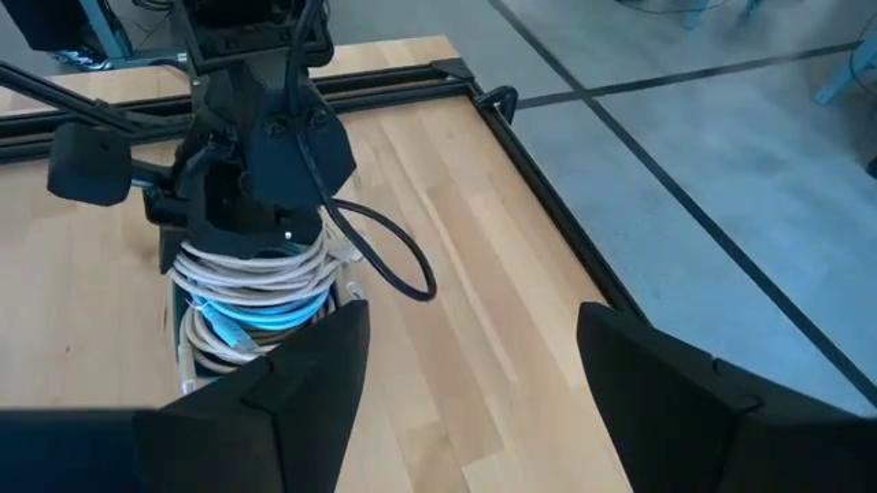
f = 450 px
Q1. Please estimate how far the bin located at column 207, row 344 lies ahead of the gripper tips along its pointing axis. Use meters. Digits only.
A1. 0.214

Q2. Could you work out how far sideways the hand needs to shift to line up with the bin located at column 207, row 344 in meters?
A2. left: 0.198

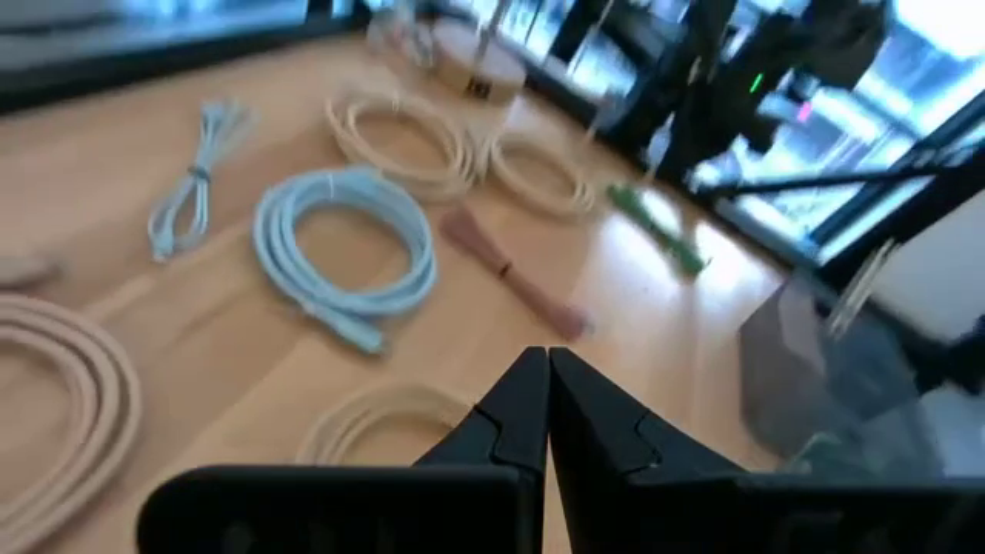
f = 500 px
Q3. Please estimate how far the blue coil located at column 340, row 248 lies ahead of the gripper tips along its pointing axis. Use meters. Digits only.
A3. 0.265

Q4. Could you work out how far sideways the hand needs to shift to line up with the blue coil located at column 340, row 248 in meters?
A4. left: 0.129

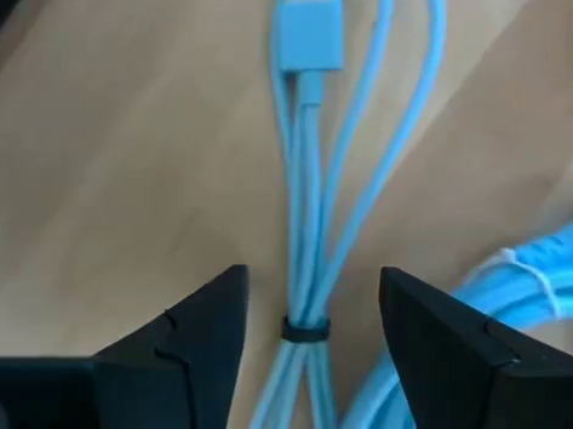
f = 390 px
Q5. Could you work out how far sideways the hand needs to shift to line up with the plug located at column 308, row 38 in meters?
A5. left: 0.003

